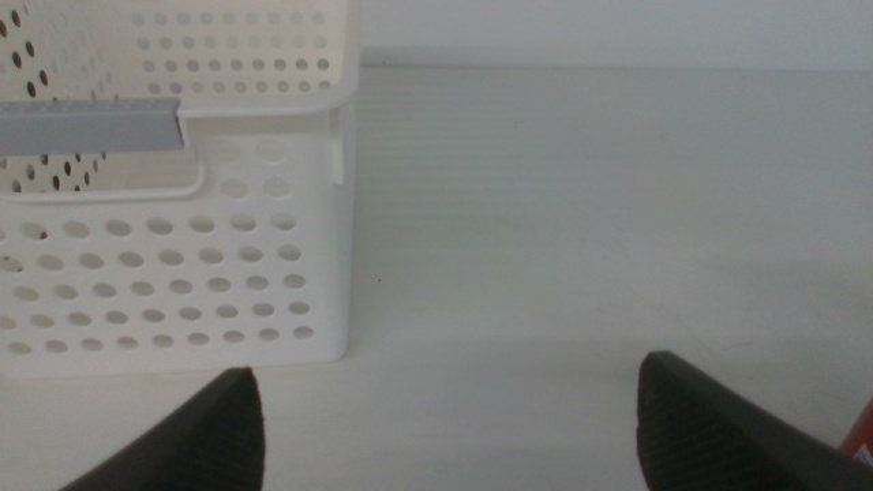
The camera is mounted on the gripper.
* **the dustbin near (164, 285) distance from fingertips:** 18.6 cm
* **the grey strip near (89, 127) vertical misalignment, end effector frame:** up: 3.3 cm
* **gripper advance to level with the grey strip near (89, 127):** 9.9 cm
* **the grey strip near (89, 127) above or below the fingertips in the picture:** above
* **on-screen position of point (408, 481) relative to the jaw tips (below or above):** below
